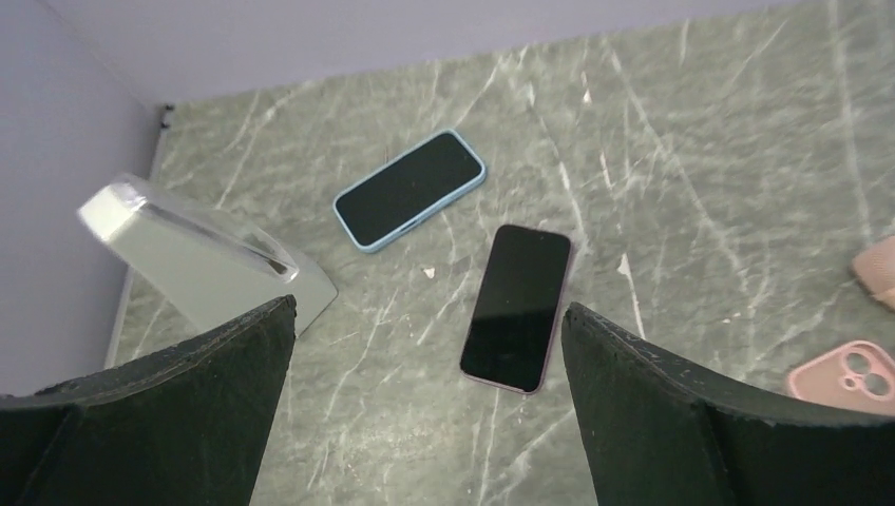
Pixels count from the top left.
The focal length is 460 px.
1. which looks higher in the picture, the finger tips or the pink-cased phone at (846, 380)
The finger tips.
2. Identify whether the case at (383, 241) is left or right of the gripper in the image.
Left.
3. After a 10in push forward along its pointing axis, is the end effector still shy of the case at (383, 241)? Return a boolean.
False
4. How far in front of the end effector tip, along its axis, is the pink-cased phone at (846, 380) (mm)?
67mm.
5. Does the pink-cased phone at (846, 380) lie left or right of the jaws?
Right.
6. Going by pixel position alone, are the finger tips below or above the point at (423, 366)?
Above.
